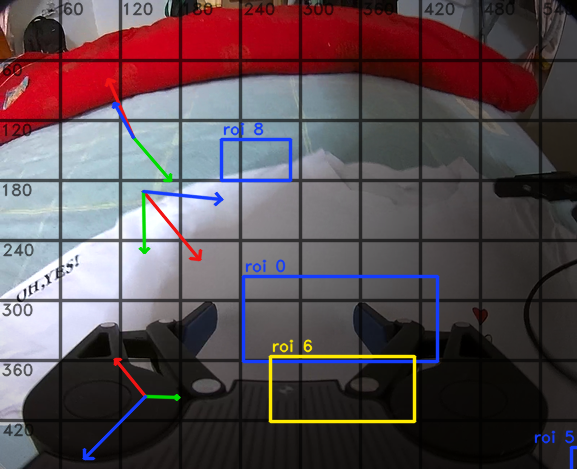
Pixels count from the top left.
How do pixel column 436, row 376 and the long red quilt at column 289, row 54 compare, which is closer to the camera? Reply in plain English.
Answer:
Looks like pixel column 436, row 376.
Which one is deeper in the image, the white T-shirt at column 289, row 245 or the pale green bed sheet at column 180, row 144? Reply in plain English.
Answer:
It would be the pale green bed sheet.
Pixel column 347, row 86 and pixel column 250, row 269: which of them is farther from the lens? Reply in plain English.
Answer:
Pixel column 347, row 86 is further.
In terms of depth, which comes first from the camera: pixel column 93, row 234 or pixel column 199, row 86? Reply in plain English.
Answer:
Pixel column 93, row 234 is closer to the camera.
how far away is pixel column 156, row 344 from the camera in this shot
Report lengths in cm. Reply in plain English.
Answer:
Roughly 8.0 cm from the viewpoint.
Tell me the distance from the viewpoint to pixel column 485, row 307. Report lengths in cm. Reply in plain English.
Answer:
Approximately 16.8 cm.
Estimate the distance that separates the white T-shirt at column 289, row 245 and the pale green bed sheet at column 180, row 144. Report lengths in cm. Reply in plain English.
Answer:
Around 19.6 cm.
